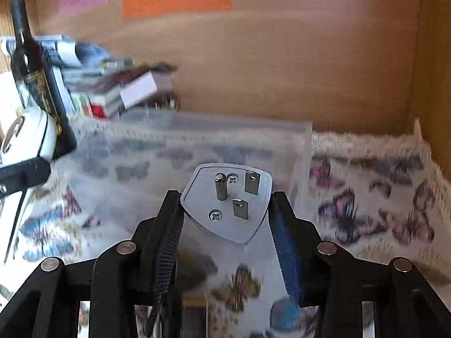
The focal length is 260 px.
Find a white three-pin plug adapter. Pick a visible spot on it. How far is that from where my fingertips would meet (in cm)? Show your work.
Where the fingertips would meet: pixel (227, 208), depth ~ 12.9 cm
White three-pin plug adapter: pixel (227, 204), depth ~ 11.1 cm
Ahead = object depth - fingertip depth = 11.1 - 12.9 = -1.8 cm
Right of the fingertips ~ 0.0 cm
Down from the fingertips ~ -0.7 cm
Straight-line distance = sqrt(ahead**2 + right**2 + down**2) = sqrt((-1.8)**2 + 0.0**2 + (-0.7)**2) = 1.9 cm
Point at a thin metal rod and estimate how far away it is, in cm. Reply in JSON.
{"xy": [14, 232], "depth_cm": 23.5}
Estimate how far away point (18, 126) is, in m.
0.14
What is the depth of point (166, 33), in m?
0.42
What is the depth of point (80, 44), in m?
0.37
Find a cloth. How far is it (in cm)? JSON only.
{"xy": [378, 207], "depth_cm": 25.5}
